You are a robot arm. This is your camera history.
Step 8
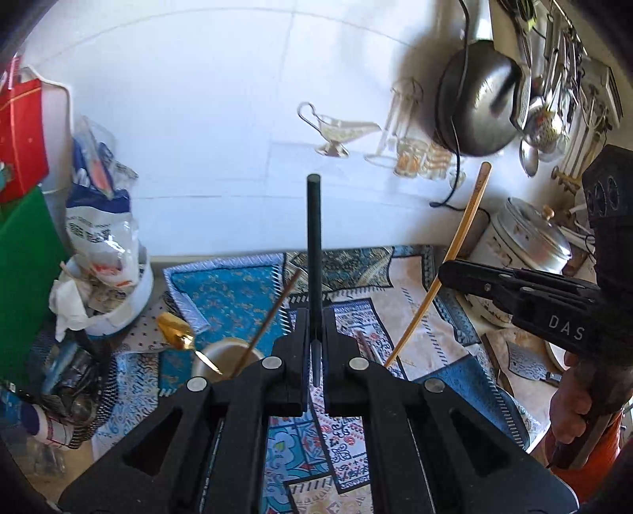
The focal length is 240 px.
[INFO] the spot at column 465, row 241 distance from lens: 56.9 cm.
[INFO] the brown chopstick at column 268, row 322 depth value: 25.5 cm.
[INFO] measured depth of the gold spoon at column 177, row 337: 22.5 cm.
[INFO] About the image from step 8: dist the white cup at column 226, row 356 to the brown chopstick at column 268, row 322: 7.5 cm.
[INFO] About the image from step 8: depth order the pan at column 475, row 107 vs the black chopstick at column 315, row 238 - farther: The pan.
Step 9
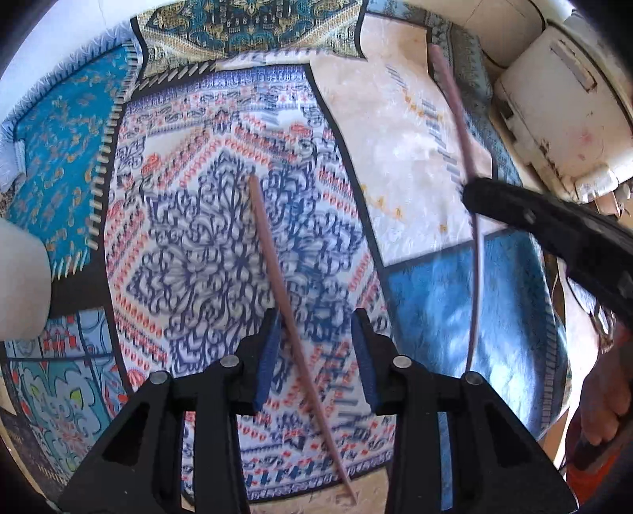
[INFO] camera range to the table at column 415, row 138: 17.6 cm.
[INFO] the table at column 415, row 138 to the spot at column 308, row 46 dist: 15.6 cm.
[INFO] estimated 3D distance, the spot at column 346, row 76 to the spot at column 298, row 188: 13.4 cm.
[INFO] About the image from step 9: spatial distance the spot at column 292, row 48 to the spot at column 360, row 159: 15.7 cm.
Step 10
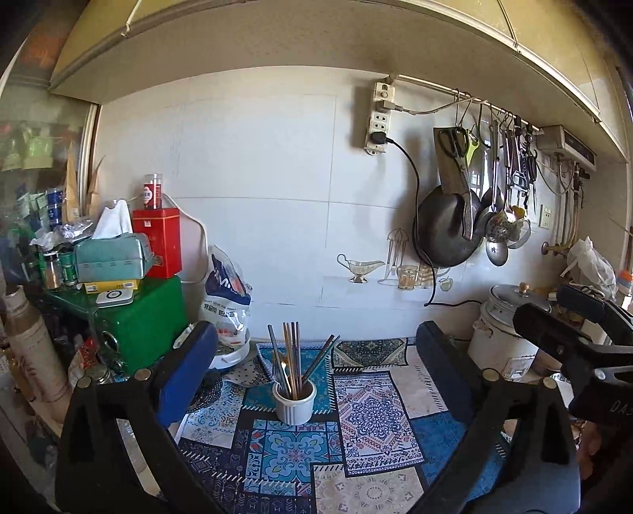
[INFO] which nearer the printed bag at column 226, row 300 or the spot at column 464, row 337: The printed bag at column 226, row 300.
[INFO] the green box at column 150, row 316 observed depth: 46.2 cm.
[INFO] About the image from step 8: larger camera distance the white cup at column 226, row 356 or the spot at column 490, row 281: The white cup at column 226, row 356.
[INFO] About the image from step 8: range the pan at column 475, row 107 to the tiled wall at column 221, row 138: 37.6 cm.
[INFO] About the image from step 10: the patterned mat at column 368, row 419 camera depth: 46.8 cm.
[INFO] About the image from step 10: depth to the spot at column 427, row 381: 58.8 cm.
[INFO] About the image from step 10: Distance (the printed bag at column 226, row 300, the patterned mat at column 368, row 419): 45.1 cm.
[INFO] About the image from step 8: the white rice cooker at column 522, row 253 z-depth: 37.2 cm.
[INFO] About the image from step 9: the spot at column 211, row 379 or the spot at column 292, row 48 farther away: The spot at column 292, row 48.
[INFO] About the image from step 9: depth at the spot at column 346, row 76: 17.9 cm.
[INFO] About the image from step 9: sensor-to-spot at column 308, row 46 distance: 18.8 cm.
